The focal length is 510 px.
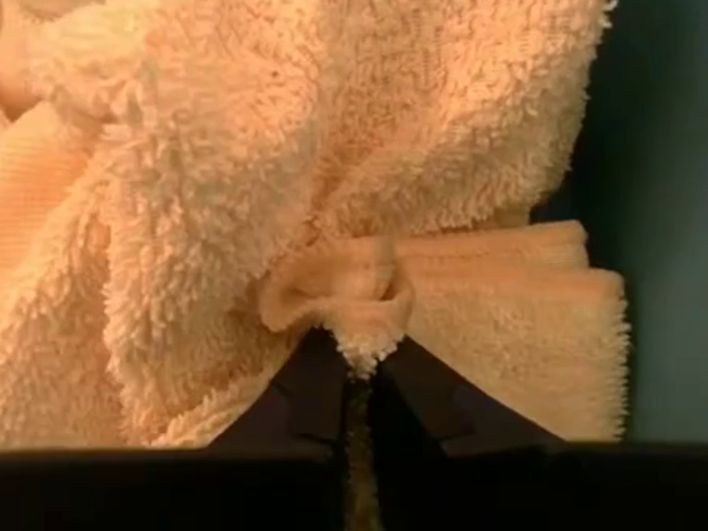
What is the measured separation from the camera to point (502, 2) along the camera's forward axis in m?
0.095

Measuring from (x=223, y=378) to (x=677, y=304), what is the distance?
82mm

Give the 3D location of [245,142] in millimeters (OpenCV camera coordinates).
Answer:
(-18, -21, 84)

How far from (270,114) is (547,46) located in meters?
0.051

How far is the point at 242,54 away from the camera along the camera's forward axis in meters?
0.087

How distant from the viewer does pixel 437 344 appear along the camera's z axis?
9.8 cm

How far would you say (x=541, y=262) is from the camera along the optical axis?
0.346 feet

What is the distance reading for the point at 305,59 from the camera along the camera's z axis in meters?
0.089

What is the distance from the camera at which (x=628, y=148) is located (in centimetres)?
10.6

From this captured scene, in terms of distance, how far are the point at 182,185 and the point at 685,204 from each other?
86 mm

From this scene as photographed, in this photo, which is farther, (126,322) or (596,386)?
(596,386)

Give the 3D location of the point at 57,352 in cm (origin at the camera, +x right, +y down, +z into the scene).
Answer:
(-5.5, 1.6, 8.8)

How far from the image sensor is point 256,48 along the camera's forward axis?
88 millimetres

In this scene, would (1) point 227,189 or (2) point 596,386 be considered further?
(2) point 596,386

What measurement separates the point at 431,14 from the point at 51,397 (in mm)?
100

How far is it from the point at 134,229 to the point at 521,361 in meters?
0.075

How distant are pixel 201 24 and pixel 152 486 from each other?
77 millimetres

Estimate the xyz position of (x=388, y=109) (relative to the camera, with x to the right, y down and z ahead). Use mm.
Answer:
(6, -30, 99)

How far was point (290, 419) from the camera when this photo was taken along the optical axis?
0.208 feet

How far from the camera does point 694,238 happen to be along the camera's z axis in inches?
3.63

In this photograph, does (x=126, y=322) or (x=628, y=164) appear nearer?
(x=126, y=322)
